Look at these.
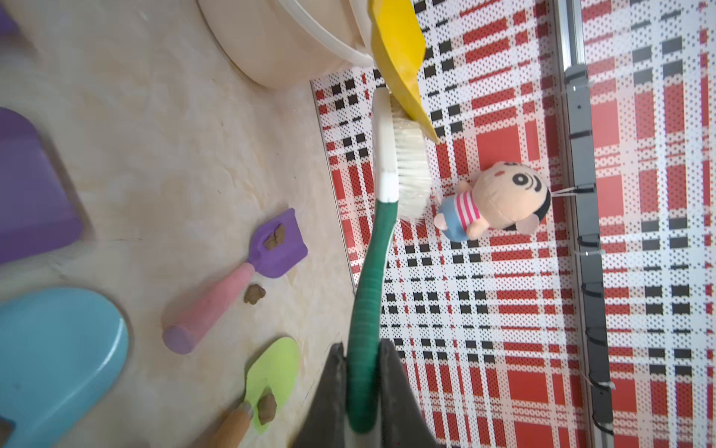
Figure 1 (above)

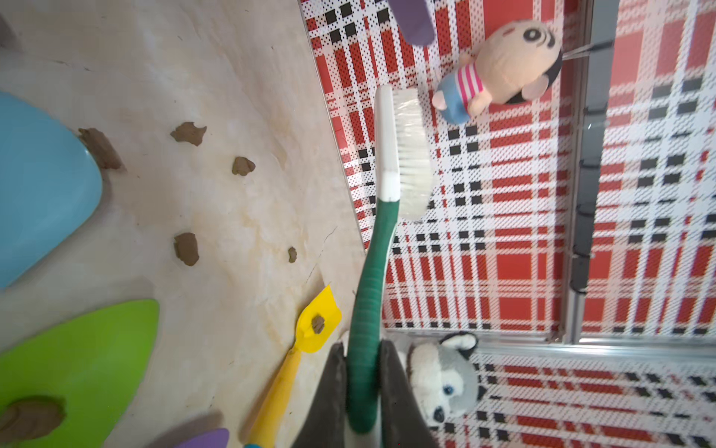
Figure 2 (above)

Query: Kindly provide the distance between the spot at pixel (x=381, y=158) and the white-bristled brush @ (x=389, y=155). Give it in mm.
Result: roughly 4 millimetres
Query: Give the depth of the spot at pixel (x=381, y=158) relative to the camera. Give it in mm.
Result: roughly 125 millimetres
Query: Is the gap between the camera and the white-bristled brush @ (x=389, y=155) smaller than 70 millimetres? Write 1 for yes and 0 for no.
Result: 0
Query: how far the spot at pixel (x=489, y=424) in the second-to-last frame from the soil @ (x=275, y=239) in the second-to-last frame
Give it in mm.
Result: roughly 637 millimetres
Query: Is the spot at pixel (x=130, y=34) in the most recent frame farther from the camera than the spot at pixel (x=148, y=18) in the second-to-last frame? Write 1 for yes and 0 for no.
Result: 0
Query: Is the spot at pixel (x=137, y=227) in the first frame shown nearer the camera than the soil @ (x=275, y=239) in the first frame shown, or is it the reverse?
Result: the spot at pixel (x=137, y=227) in the first frame shown
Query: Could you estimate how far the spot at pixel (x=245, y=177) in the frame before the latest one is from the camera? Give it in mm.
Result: roughly 312 millimetres
